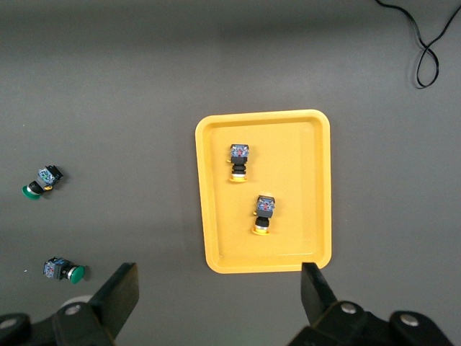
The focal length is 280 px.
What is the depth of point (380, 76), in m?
0.55
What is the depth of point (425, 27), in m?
0.53
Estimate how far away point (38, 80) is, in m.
0.59
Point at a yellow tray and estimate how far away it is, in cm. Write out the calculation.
Position in the image: (287, 165)
Edges: (261, 112), (271, 271)
Span in pixels = sqrt((271 - 261)^2 + (271 - 112)^2) = 159 px
Actual span: about 33.5 cm
Depth = focal length * actual span / span in pixels = 280 * 33.5 / 159 = 59.0 cm
